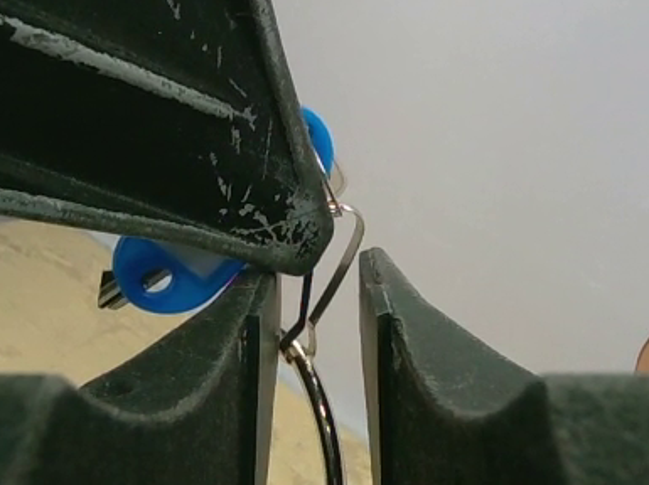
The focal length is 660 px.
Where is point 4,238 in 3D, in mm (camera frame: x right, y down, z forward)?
(-389, -6, 802)

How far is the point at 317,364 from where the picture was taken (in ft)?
2.67

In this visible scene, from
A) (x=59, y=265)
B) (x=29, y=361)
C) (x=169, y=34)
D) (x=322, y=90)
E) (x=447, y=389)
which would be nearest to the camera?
(x=447, y=389)

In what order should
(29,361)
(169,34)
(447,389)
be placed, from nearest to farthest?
1. (447,389)
2. (169,34)
3. (29,361)

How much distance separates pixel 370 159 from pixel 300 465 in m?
0.33

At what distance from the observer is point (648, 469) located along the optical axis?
33 millimetres

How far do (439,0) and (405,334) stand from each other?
656 mm

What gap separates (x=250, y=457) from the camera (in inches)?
3.68

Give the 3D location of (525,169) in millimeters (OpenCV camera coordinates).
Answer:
(207, -76, 678)

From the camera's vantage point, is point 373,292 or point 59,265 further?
point 59,265

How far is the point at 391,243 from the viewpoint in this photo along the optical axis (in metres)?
0.75

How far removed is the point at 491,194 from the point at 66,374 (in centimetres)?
46.6

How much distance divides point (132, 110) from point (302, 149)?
0.098 feet

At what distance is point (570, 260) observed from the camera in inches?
26.62

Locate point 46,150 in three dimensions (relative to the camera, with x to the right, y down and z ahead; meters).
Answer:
(-0.040, -0.013, 0.094)

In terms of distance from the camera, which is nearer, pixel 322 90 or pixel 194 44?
pixel 194 44

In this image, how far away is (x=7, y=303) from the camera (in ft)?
2.31

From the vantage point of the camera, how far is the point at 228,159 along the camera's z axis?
108mm

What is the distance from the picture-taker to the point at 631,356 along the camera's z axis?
2.191 ft

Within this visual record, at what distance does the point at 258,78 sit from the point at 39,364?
2.047ft

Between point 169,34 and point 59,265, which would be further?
point 59,265

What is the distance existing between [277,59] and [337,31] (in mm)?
668

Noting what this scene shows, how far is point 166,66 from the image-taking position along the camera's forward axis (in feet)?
0.32
